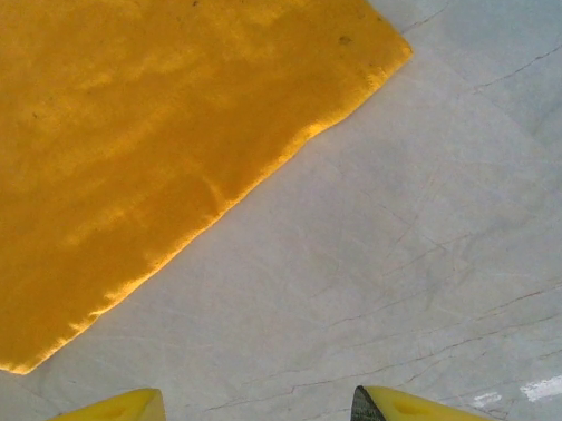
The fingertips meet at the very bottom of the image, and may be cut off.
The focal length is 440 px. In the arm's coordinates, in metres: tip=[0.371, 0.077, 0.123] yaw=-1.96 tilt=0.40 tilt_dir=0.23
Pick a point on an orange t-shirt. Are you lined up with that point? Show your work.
Orange t-shirt: pixel (102, 144)
Spot straight below the gripper: (314, 291)
Gap right in the picture ≈ -0.101 m
Gap up in the picture ≈ 0.068 m
Picture right, in the arm's axes = (cos(yaw), sin(yaw)) = (cos(-1.96), sin(-1.96)) = (-0.379, -0.925)
Picture up, in the arm's axes = (-sin(yaw), cos(yaw)) = (0.925, -0.379)
Move = gap right × picture right + gap up × picture up = -0.101 × (-0.379, -0.925) + 0.068 × (0.925, -0.379) = (0.101, 0.068) m
New position = tip + move = (0.371, 0.077) + (0.101, 0.068) = (0.472, 0.145) m
Length of the move = √(0.101² + 0.068²) = 0.122 m
Lined up (within 0.02 m)? 0.122 ≥ 0.02, so no
